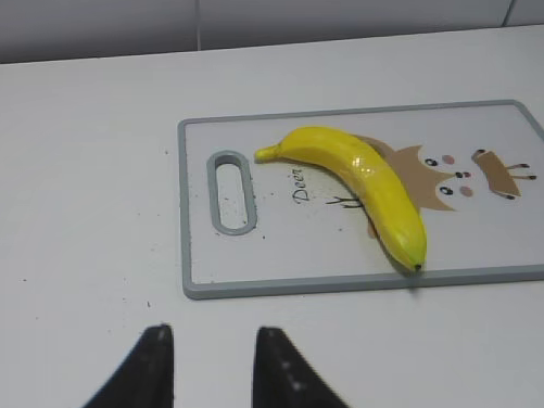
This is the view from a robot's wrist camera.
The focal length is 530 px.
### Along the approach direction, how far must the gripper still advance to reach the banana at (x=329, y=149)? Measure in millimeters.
Roughly 364 millimeters ahead of the tips.

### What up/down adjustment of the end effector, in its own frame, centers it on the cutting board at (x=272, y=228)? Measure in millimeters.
The gripper should go 93 millimeters down.

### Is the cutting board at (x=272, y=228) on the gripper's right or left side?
Easy: right.

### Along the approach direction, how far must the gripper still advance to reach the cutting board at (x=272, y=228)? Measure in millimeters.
Still 316 millimeters.

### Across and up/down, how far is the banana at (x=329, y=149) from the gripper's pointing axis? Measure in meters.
Shift 0.109 meters to the right and 0.036 meters down.

